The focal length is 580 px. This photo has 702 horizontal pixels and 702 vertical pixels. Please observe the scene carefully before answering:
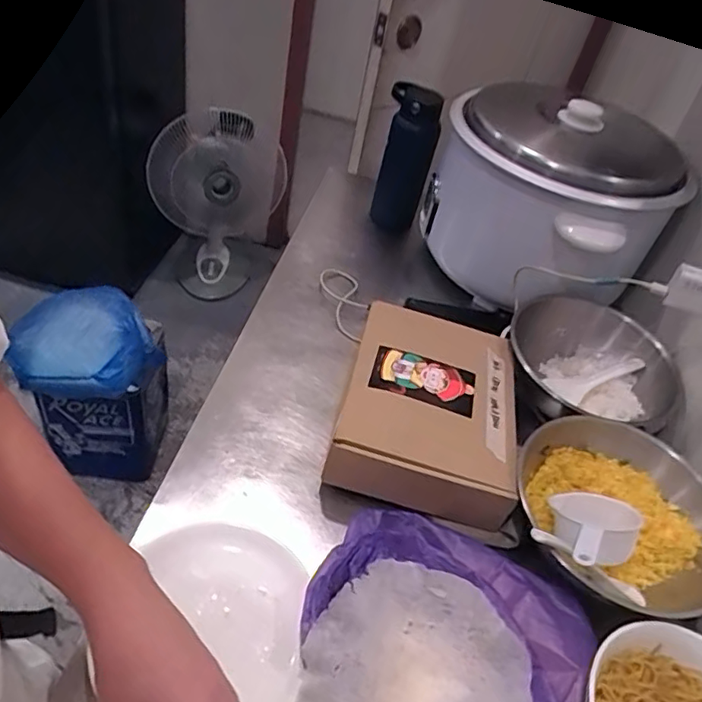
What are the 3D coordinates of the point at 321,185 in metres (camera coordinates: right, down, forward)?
(-0.069, -0.390, 1.365)

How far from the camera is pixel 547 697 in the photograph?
48.2 cm

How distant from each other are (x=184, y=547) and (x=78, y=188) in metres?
1.599

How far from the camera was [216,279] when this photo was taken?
2004 mm

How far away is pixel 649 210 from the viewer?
78.6cm

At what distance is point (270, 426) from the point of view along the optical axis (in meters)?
0.707

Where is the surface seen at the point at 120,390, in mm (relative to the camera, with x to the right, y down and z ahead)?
(-473, 80, 1185)

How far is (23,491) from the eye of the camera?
383 millimetres

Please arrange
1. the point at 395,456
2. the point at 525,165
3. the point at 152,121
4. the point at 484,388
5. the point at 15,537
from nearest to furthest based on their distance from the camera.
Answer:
the point at 15,537, the point at 395,456, the point at 484,388, the point at 525,165, the point at 152,121

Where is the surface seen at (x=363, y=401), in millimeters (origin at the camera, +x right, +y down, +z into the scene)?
(14, 56, 642)

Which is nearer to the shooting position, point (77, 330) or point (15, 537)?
point (15, 537)

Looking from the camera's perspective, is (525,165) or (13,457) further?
(525,165)

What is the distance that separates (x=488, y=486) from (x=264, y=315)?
41.7cm

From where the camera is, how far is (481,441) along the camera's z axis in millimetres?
640

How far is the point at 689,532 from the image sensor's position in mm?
628

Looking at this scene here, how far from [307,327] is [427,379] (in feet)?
0.774

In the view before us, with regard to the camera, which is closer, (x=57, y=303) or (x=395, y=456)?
(x=395, y=456)

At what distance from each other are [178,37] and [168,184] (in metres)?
0.431

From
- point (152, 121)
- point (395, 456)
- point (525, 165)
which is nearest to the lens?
point (395, 456)

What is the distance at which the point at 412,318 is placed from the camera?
792 mm

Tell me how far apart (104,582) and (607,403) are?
0.685 metres

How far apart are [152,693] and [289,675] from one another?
18.5cm

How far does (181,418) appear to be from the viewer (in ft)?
5.315
